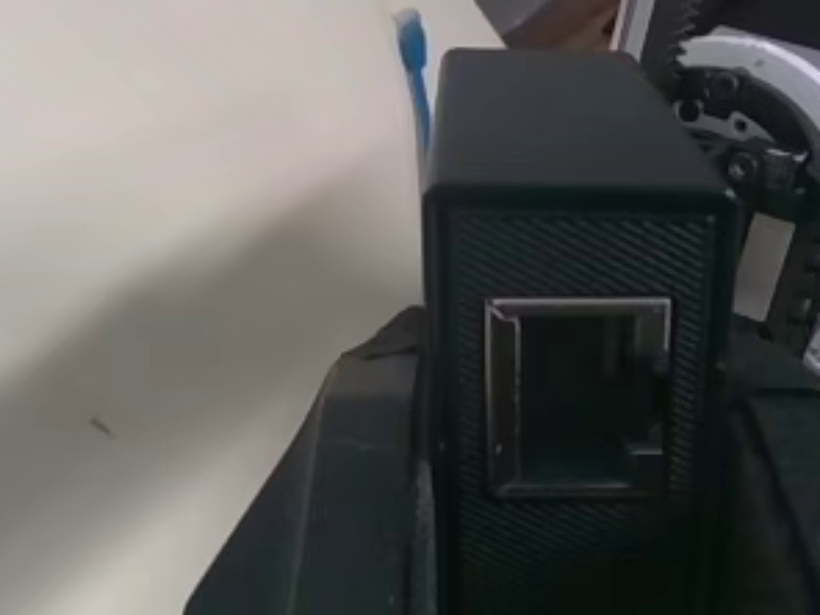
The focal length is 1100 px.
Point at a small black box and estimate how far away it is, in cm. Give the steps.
Location: (580, 225)
Opposite edges: (433, 464), (713, 464)
Span in pixels = 713 − 433 = 280 px
True span ≈ 2.0 cm
Distance from the camera = focal length × true span ÷ span in pixels = 1100 × 2.0 ÷ 280 = 7.9 cm
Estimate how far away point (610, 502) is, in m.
0.077
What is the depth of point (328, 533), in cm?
6.7
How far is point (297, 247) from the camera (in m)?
0.342
